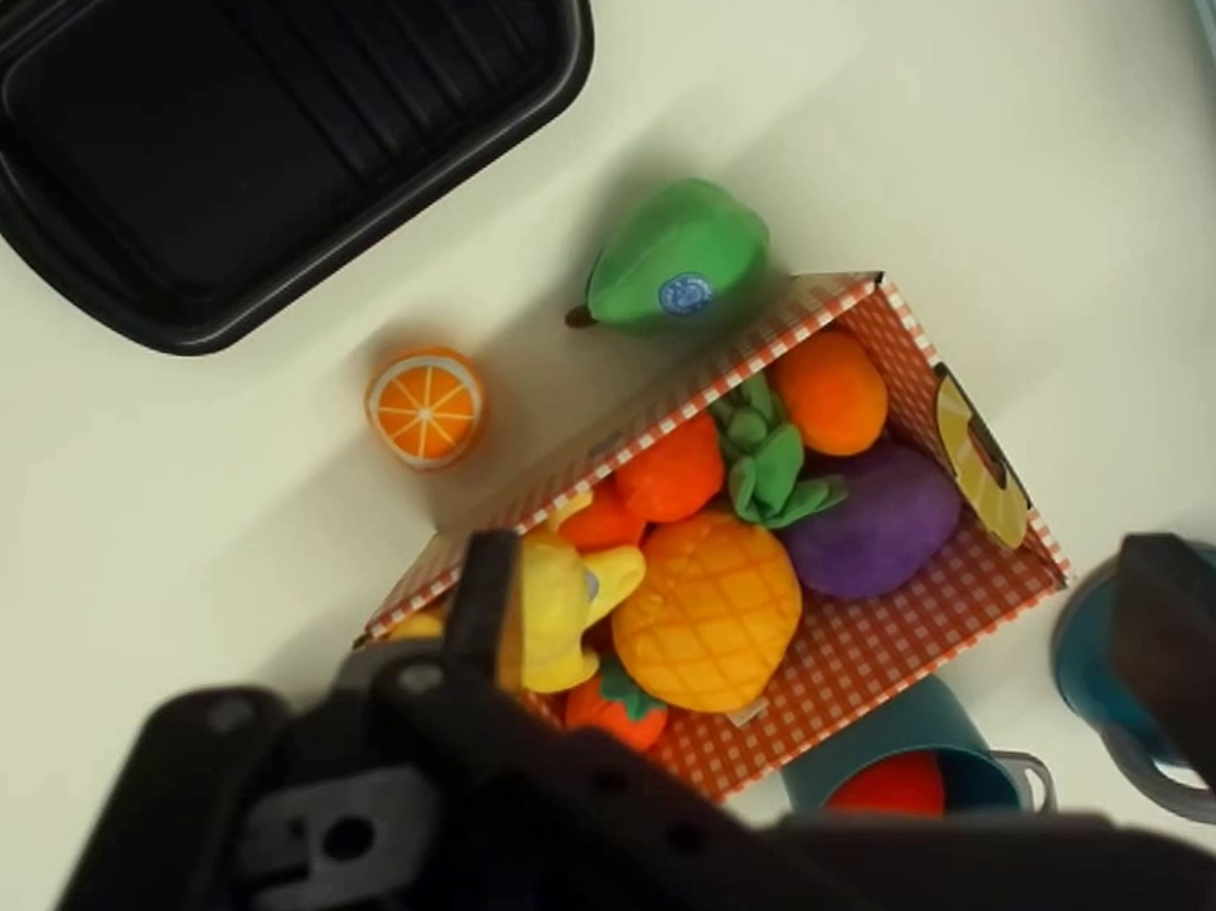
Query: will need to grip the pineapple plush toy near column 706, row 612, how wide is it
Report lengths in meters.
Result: The pineapple plush toy near column 706, row 612: about 0.074 m.
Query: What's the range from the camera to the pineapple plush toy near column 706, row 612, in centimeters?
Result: Depth: 49.0 cm.
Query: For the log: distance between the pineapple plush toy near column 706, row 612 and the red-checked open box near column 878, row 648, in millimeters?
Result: About 89 mm, straight-line.
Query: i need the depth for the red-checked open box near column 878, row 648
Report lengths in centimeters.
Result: About 51.3 cm.
